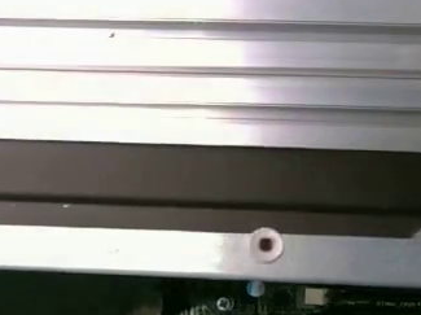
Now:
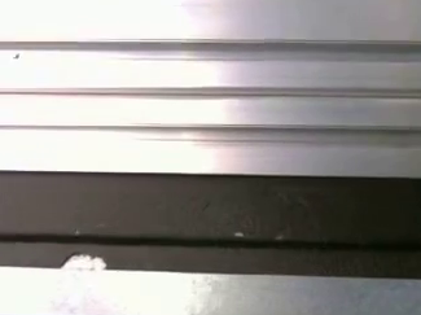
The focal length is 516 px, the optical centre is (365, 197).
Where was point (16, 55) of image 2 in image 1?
[111, 33]
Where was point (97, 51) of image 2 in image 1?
[196, 30]
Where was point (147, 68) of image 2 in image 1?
[244, 48]
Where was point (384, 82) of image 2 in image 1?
out of view
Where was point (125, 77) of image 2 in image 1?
[223, 56]
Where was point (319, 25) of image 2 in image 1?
[414, 8]
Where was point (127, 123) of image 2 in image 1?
[224, 102]
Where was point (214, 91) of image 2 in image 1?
[309, 72]
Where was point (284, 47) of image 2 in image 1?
[378, 30]
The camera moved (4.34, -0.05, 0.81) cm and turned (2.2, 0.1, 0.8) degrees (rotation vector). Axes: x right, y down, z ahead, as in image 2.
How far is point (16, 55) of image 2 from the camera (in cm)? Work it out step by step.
Match in image 1: (111, 33)
Lens distortion: too large to triangulate
Depth by eye ≈ 24.0 cm
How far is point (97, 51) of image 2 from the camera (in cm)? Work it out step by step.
Match in image 1: (196, 30)
Lens distortion: small
Without the rotation = (196, 30) rotated by (-2.2, -0.1, -0.8) degrees = (195, 54)
Disparity in x = 195 − 97 = 98 px
Pixels from centre = 195 − 365 = -170 px
Depth = (focal length × move right − pixels from centre × move ahead) ÷ disparity = (516 × 4.34 − (-170) × 0.81) ÷ 98 = (2239.44 − (-137.7)) ÷ 98 = 2377.14 ÷ 98 = 24.3 cm
